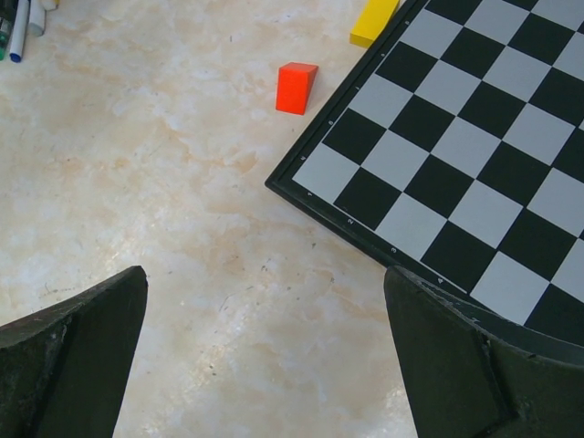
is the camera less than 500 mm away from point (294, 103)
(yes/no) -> yes
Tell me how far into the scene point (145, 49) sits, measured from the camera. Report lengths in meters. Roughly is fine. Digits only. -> 0.37
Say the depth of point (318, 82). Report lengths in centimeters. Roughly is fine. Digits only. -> 34
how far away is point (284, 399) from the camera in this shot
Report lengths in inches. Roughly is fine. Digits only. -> 11
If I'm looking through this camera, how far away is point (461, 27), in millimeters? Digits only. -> 314
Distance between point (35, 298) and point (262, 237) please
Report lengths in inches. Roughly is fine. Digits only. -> 8
